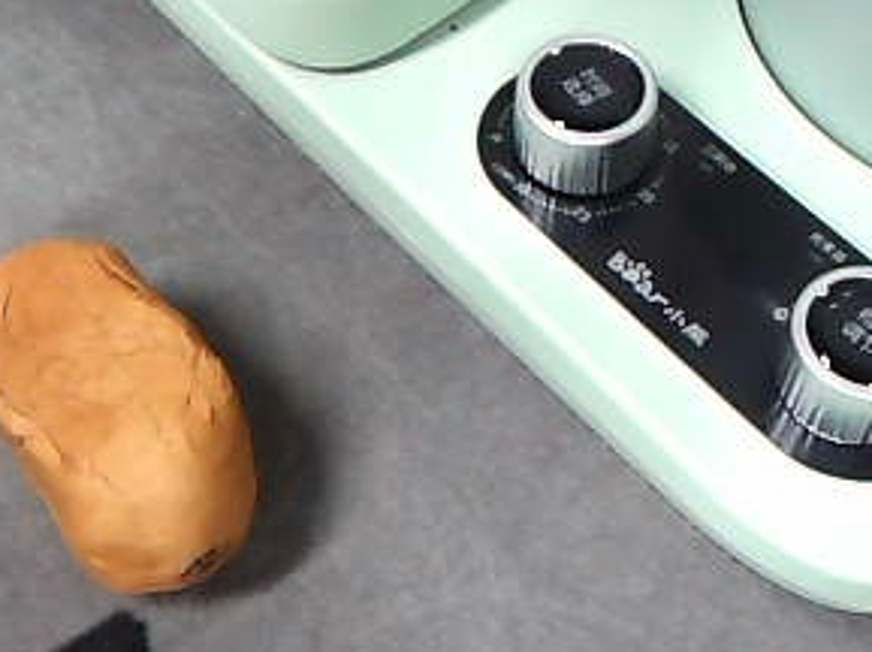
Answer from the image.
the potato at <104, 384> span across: 0.047 m
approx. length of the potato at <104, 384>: 0.091 m
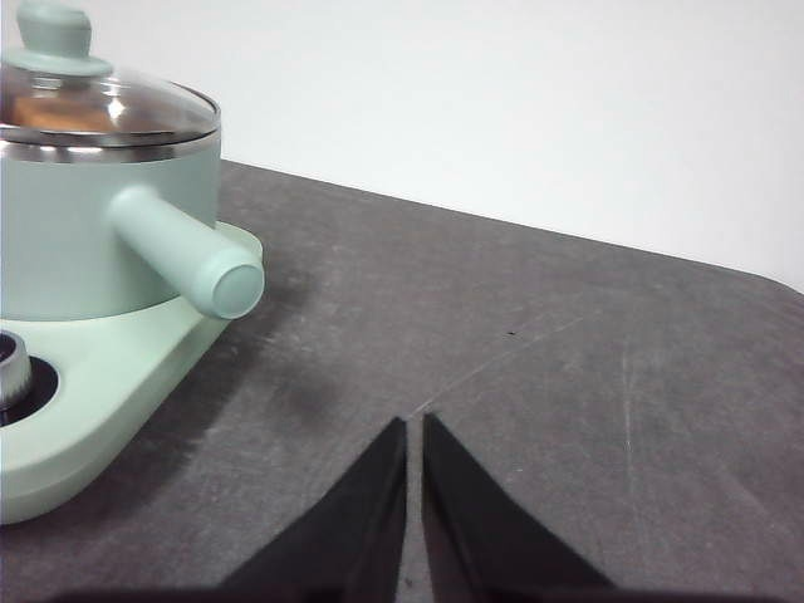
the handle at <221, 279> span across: 0.028 m
